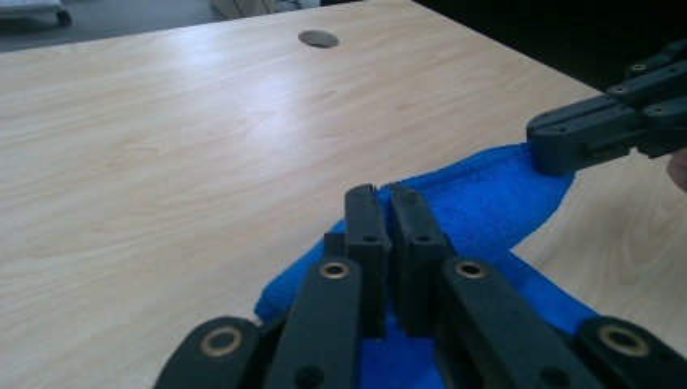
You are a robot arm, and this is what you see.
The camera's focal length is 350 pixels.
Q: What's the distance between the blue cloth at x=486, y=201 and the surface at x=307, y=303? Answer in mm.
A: My estimate is 93 mm.
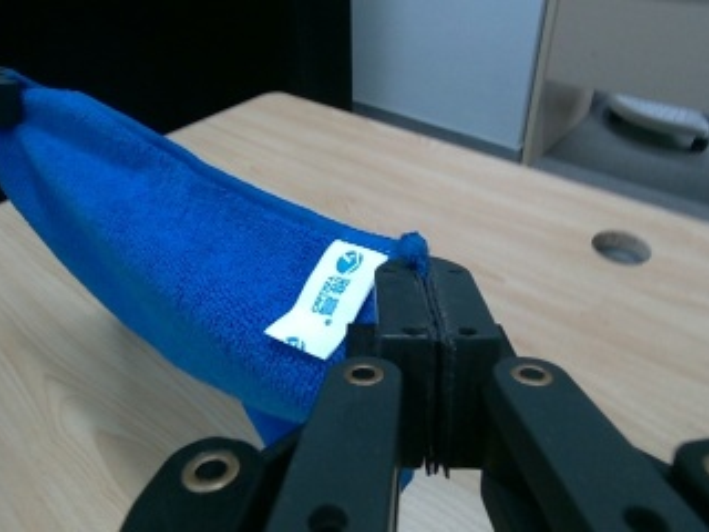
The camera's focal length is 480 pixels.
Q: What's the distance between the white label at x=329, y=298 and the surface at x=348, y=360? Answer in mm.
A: My estimate is 92 mm.
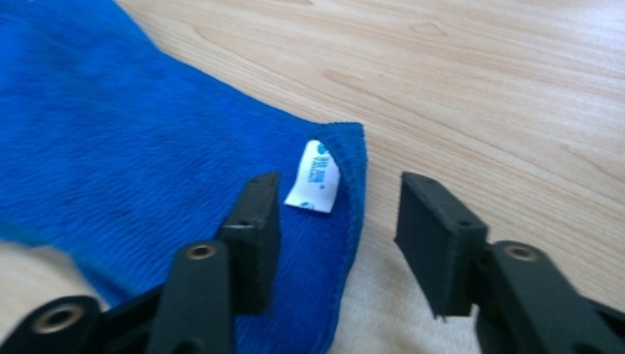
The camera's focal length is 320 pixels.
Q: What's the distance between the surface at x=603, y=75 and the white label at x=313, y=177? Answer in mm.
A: My estimate is 162 mm.
